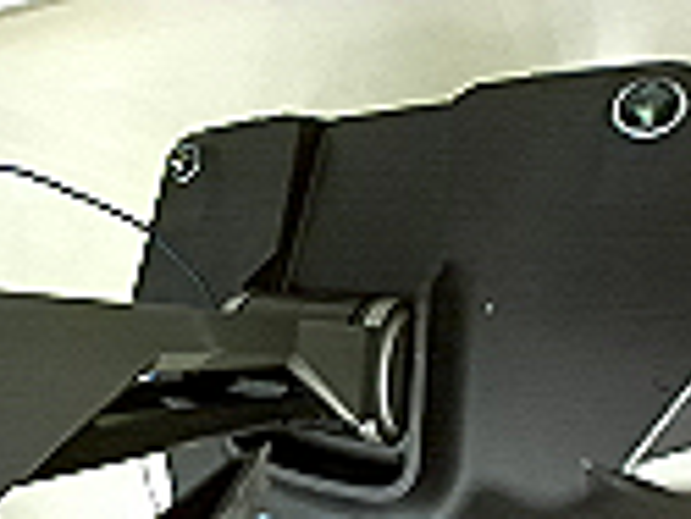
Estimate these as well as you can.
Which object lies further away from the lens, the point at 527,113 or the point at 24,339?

the point at 527,113

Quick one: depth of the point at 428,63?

approx. 82.7 centimetres

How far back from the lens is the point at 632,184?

approx. 41.5 centimetres

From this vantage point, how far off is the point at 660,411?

approx. 37.3 centimetres

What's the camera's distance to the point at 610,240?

approx. 41.4 centimetres

